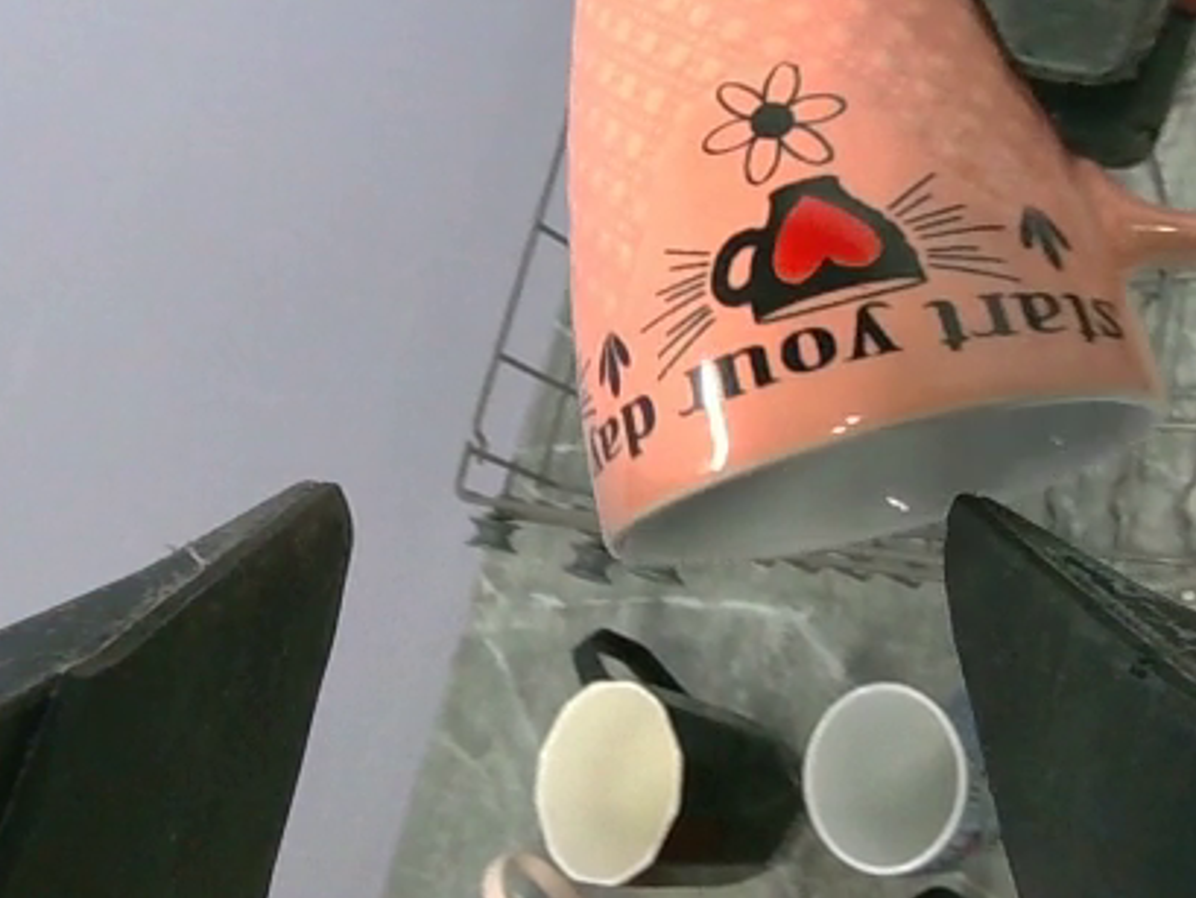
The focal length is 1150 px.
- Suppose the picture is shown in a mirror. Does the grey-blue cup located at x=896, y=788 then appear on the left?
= yes
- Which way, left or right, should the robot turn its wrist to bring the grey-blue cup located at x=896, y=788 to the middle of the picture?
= right
